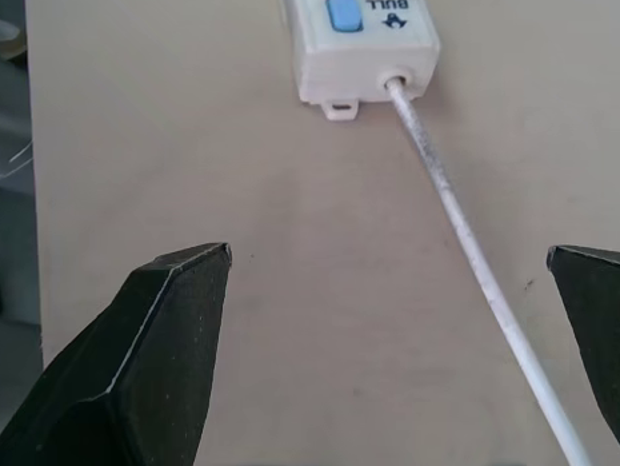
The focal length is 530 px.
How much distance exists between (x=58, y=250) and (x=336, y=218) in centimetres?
10.6

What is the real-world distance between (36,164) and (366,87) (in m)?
0.13

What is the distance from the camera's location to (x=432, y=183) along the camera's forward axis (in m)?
0.21

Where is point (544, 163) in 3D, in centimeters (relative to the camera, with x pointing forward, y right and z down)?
(23.7, 11.0, -3.2)

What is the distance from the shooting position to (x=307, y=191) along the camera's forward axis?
225 millimetres

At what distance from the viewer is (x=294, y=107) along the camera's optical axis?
0.24m

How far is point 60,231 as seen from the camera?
201mm

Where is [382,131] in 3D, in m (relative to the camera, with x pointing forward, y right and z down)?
(0.244, 0.034, -0.048)

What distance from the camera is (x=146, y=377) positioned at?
65 millimetres

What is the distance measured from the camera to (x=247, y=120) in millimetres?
237

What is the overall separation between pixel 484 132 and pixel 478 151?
13 mm

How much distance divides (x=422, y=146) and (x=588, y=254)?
5.11 inches

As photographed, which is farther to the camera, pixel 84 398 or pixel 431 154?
pixel 431 154

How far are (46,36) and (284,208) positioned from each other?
0.450ft

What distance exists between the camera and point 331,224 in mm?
218

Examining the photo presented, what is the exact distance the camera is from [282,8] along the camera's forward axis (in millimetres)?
267

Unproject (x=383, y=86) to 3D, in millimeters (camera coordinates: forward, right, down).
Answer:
(217, 31, -62)

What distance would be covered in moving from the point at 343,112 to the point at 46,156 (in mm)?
122

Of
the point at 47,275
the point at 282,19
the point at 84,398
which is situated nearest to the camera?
the point at 84,398

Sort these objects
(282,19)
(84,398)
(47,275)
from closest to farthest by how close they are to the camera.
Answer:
(84,398) < (47,275) < (282,19)

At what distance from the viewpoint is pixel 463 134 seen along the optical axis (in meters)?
0.24

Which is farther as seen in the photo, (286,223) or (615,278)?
(286,223)
